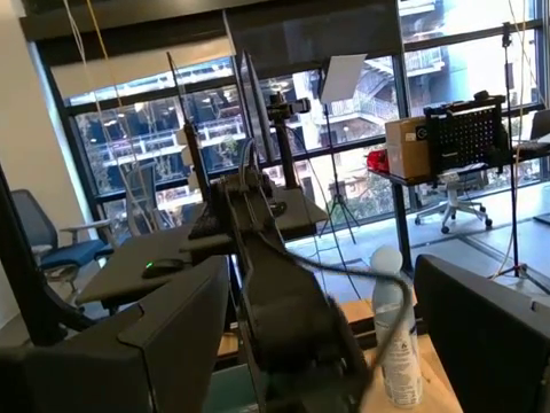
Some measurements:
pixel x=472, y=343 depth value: 7.6 cm
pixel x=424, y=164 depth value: 232.9 cm
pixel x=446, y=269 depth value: 9.1 cm
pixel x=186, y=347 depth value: 7.5 cm
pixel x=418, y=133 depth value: 230.9 cm
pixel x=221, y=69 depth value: 350.9 cm
